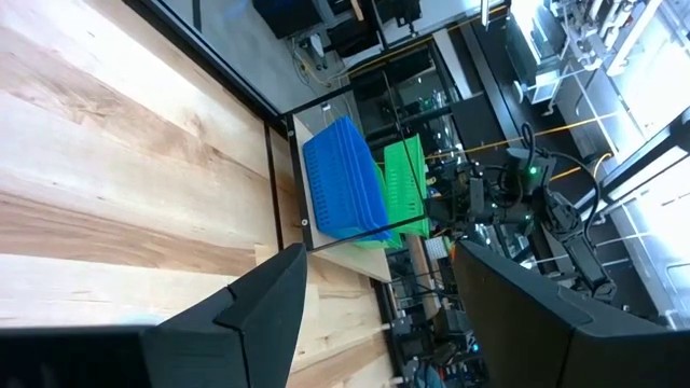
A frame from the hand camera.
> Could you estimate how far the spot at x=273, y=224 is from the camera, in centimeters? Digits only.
43.2
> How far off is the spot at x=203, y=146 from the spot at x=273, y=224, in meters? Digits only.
0.133
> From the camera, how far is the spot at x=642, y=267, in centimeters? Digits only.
363.3
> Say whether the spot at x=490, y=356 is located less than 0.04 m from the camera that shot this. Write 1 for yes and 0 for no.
0
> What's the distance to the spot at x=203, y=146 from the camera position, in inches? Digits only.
13.4
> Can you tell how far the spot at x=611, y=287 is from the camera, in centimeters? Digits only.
62.9
